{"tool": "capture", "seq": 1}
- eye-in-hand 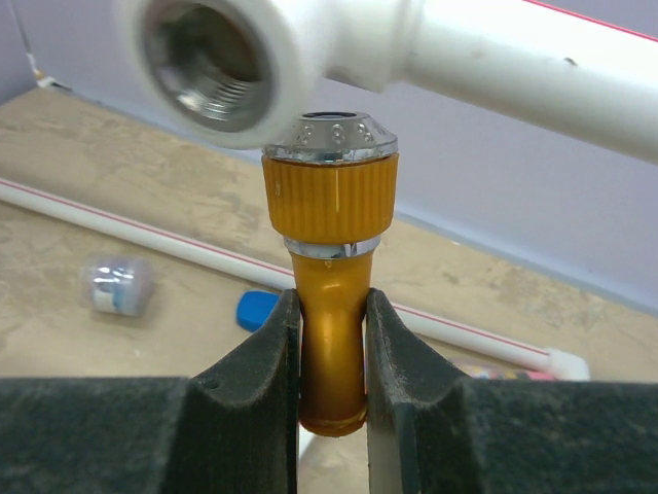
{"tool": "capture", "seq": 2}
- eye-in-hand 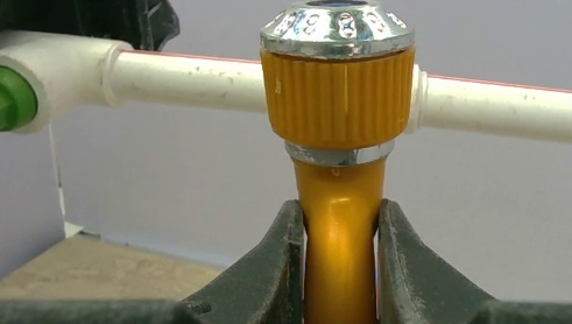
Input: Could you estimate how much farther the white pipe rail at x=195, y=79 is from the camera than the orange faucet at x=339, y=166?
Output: 12.0 centimeters
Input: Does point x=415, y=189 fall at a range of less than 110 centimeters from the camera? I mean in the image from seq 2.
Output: Yes
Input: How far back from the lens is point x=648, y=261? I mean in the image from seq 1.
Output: 56.2 centimeters
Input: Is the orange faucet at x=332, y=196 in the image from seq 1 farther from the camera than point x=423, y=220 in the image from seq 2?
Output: No
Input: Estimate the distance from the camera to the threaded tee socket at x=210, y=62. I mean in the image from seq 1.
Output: 8.9 centimeters
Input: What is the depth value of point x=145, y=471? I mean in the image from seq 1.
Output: 3.2 centimeters
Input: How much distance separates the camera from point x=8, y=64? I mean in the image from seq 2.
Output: 23.2 centimeters
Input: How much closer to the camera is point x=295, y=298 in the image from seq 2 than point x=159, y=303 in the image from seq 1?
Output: 39.9 centimeters
